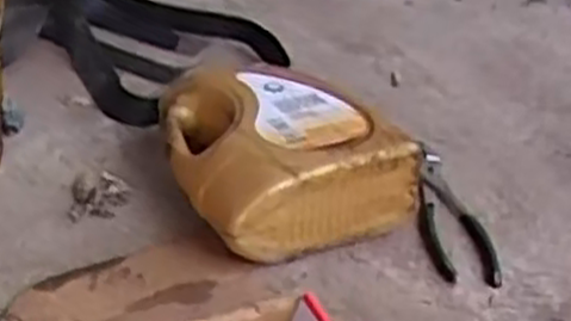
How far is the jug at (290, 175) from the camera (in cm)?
105.3
